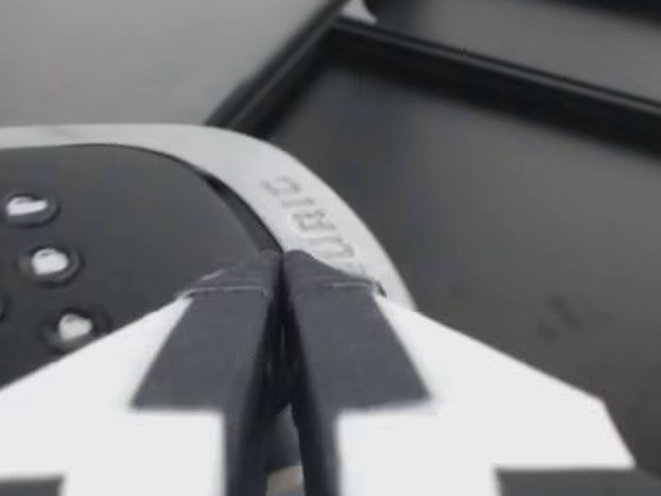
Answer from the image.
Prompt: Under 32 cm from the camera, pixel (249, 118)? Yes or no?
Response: No

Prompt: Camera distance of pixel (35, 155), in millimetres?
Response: About 192 mm

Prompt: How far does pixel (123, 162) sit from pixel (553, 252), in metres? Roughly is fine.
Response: About 0.42 m

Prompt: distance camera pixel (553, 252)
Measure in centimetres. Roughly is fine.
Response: About 58 cm

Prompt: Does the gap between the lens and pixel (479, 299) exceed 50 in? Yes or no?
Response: No

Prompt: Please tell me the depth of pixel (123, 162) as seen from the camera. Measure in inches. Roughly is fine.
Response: About 8 in

